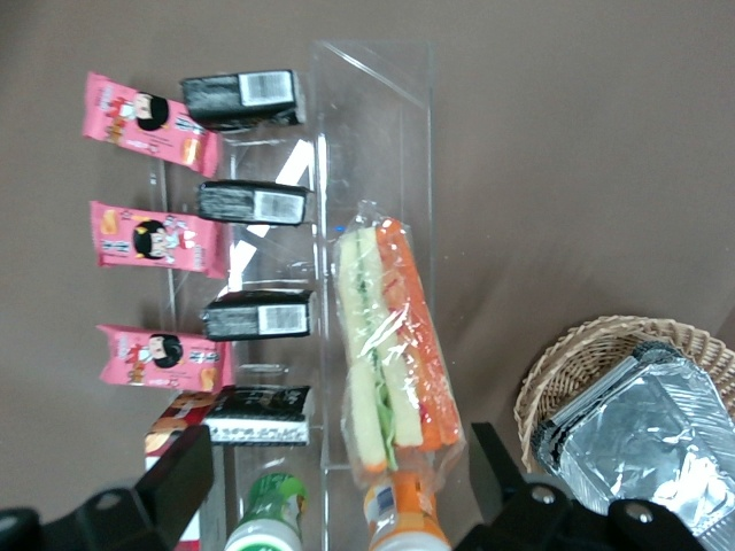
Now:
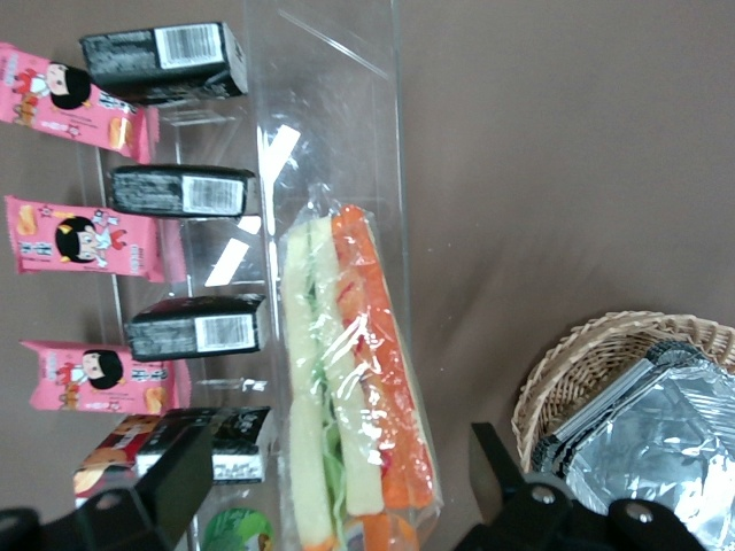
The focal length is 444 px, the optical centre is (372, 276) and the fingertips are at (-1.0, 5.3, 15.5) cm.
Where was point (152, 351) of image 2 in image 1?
[222, 333]
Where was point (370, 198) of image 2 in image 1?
[403, 211]
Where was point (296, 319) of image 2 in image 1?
[351, 306]
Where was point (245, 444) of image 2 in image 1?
[293, 413]
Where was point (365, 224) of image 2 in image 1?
[403, 234]
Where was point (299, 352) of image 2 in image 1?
[355, 331]
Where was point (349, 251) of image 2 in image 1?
[391, 255]
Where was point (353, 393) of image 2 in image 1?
[398, 362]
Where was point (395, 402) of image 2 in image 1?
[429, 369]
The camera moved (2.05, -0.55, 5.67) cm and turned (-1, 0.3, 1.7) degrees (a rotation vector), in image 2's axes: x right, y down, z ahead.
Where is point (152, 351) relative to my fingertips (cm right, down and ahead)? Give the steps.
Match in image 1: (222, 333)
Lens distortion: small
Without the rotation = (222, 333) rotated by (1, -0.3, -1.7) degrees = (221, 330)
Parallax in x = 221 - 152 = 69 px
Pixels from centre = 221 - 372 = -151 px
Depth = (focal length * move right - pixels from centre * move ahead) / parallax = (444 * 2.05 - (-151) * 5.67) / 69 = (910.2 - (-856.17)) / 69 = 1766.37 / 69 = 25.6 cm
Right of the camera: about -12.8 cm
Down from the camera: about 4.4 cm
Offset = (right, down, depth) - fingertips = (-12.8, 4.4, 25.6) - (-1.0, 5.3, 15.5) = (-11.8, -0.9, 10.1) cm
Is that point where the fingertips would close? no
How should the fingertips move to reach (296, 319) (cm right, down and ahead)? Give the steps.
Match in image 1: (351, 306)
Lens distortion: small
Without the rotation = (351, 306) rotated by (1, -0.3, -1.7) degrees = (349, 299)
Parallax in x = 349 - 296 = 53 px
Pixels from centre = 349 - 372 = -23 px
Depth = (focal length * move right - pixels from centre * move ahead) / parallax = (444 * 2.05 - (-23) * 5.67) / 53 = (910.2 - (-130.41)) / 53 = 1040.61 / 53 = 19.6 cm
Right of the camera = (x - centre x) * depth / focal length = (296 - 372) * 19.6 / 444 = -3.4 cm
Down from the camera = (y - centre y) * depth / focal length = (319 - 276) * 19.6 / 444 = 1.9 cm
Offset = (right, down, depth) - fingertips = (-3.4, 1.9, 19.6) - (-1.0, 5.3, 15.5) = (-2.4, -3.4, 4.1) cm
Is that point where the fingertips would close? no
